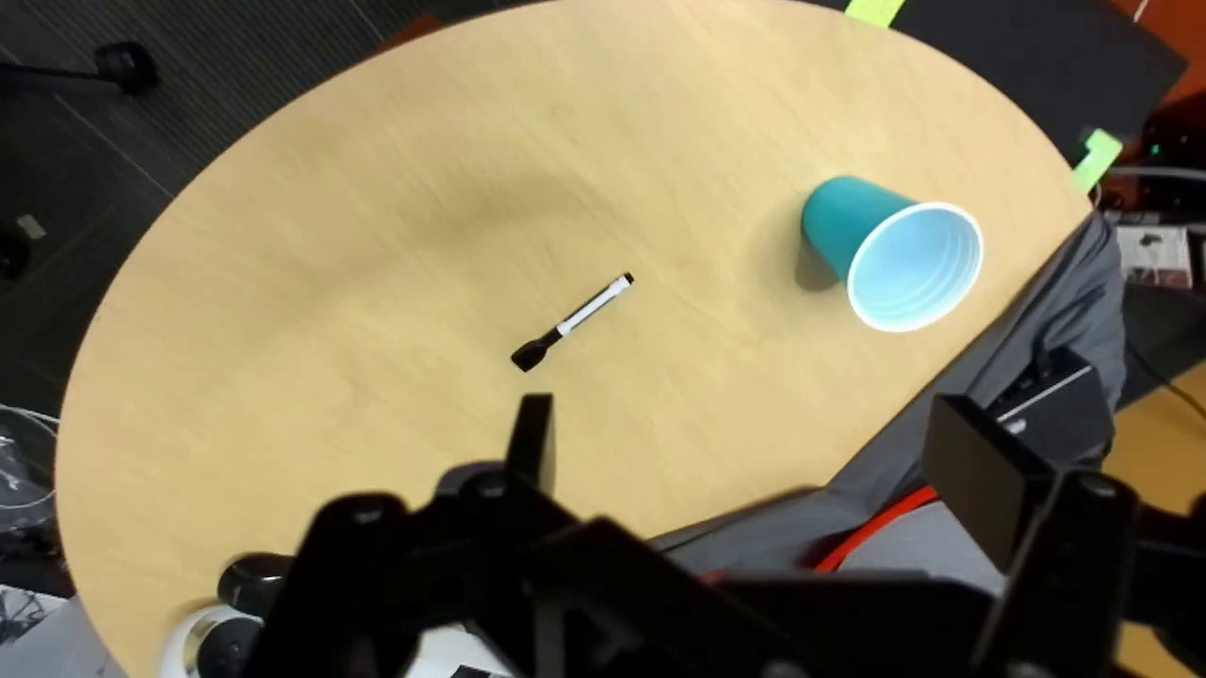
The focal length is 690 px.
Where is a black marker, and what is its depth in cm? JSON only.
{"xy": [590, 308], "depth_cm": 56.9}
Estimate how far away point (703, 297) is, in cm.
60.0
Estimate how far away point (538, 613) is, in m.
0.097
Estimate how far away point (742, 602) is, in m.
0.085
